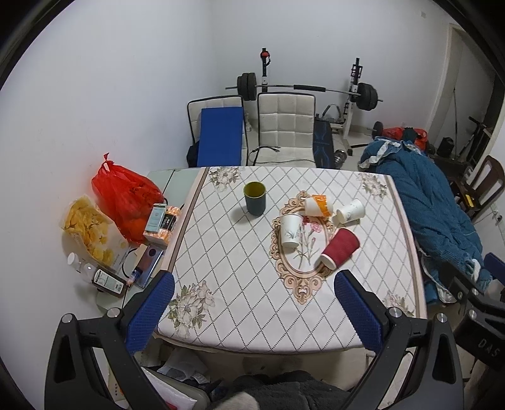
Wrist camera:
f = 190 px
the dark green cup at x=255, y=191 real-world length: 11.3 centimeters.
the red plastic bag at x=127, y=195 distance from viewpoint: 55.9 centimeters.
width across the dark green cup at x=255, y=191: 6.2 centimeters.
